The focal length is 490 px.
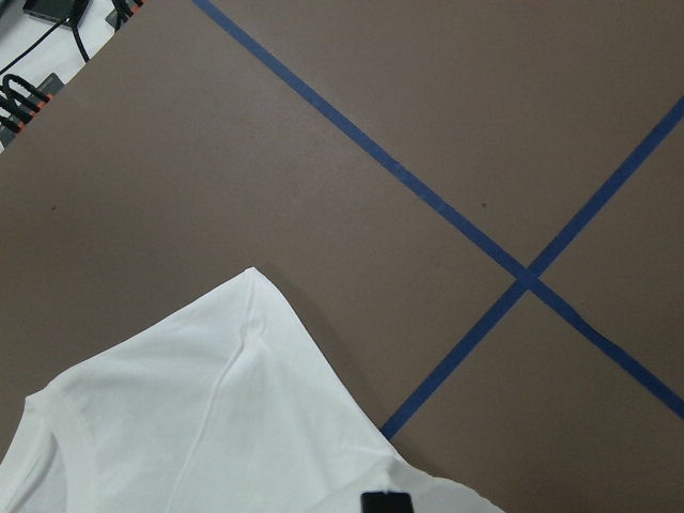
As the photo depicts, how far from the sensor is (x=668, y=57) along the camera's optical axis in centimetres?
36.1

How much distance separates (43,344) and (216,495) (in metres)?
0.186

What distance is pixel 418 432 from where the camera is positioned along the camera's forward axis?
1.113ft

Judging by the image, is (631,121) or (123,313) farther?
(123,313)

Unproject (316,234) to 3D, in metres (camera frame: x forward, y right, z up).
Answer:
(0.378, -0.020, 0.016)

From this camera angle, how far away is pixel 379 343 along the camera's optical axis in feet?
1.163

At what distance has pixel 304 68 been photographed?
15.99 inches

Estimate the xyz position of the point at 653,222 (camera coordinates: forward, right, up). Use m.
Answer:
(0.341, 0.214, 0.022)

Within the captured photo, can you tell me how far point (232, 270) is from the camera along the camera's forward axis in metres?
0.383

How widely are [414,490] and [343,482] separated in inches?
5.51

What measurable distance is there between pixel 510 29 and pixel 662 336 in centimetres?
25.0

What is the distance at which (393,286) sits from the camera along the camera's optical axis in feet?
1.183

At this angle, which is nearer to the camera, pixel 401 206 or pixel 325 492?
pixel 325 492

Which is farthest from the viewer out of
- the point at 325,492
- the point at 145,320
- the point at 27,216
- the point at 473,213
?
the point at 27,216

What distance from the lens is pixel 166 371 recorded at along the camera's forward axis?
0.373m

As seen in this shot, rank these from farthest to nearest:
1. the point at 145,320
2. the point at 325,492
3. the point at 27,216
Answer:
the point at 27,216
the point at 145,320
the point at 325,492

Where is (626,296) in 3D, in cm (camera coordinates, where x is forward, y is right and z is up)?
(33.4, 19.2, -2.8)

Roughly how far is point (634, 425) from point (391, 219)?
211 mm

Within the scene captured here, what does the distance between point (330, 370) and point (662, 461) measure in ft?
0.724

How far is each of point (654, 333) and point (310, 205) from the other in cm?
25.5

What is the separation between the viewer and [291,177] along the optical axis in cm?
39.0

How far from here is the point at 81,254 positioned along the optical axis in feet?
1.333
